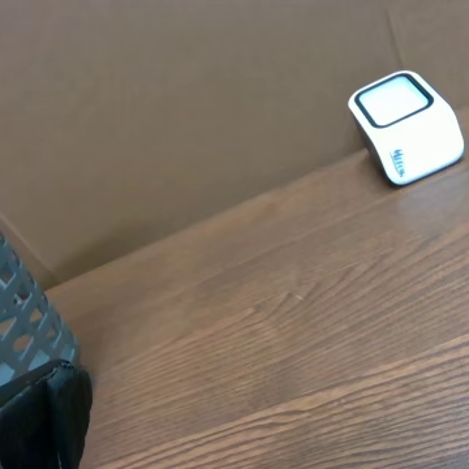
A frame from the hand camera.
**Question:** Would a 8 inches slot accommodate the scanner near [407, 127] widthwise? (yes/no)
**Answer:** yes

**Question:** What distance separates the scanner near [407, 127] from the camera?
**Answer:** 17.7 inches

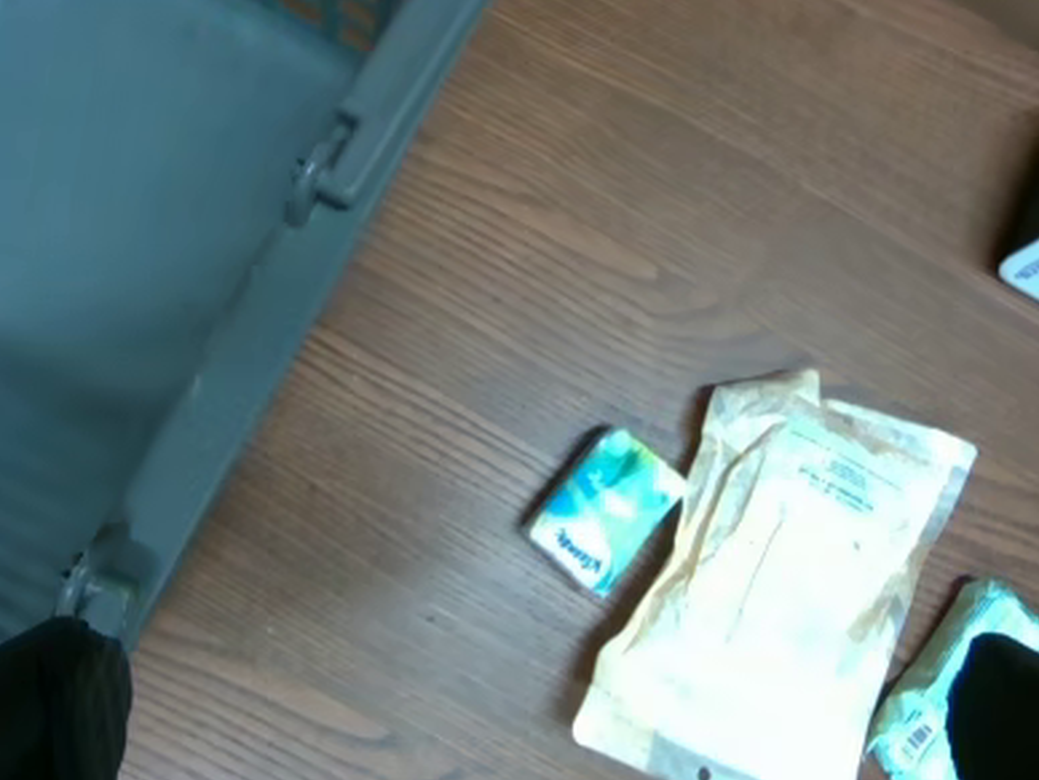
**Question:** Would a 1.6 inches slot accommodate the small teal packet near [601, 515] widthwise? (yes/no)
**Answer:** no

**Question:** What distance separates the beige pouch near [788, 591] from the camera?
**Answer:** 17.3 inches

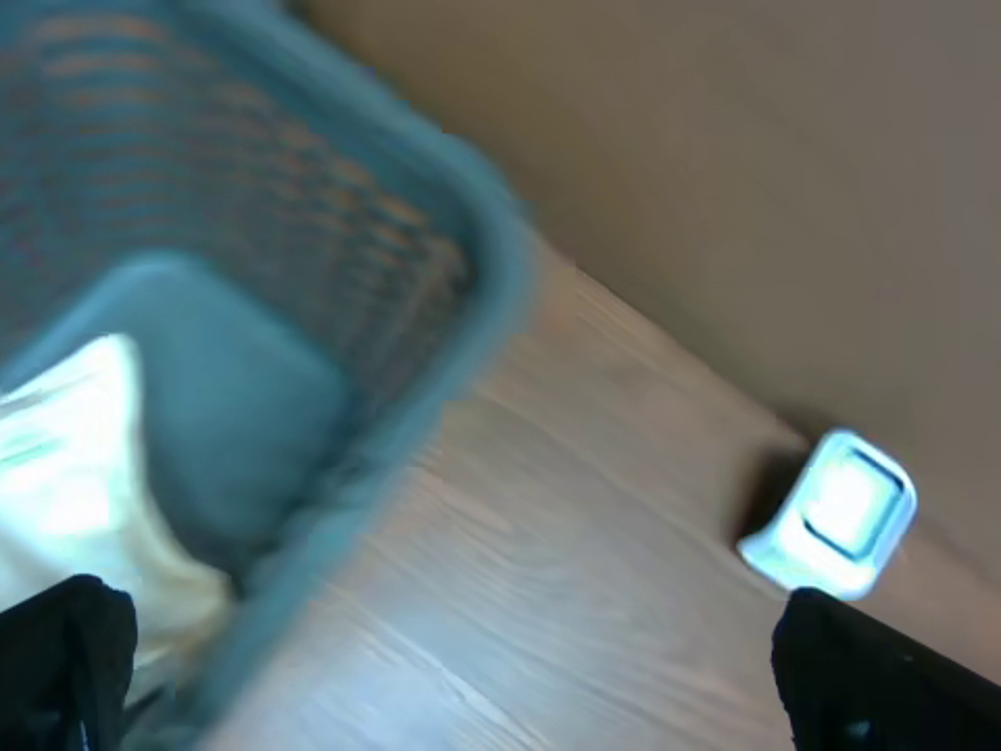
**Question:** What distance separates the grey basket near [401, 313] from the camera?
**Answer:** 16.7 inches

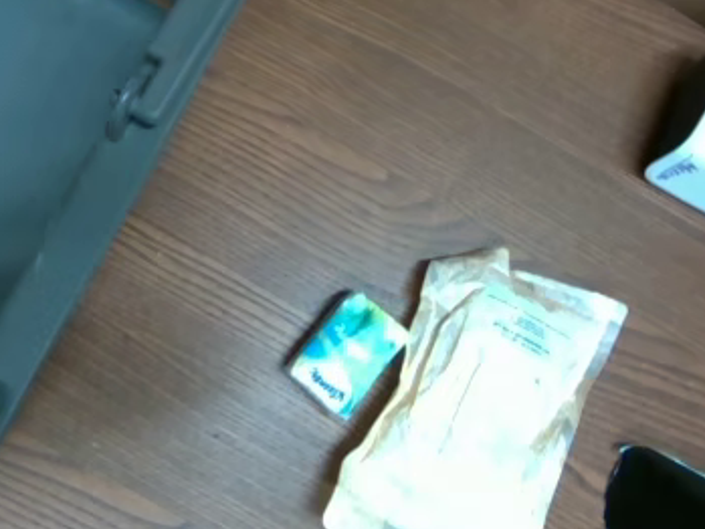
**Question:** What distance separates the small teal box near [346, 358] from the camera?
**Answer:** 17.2 inches

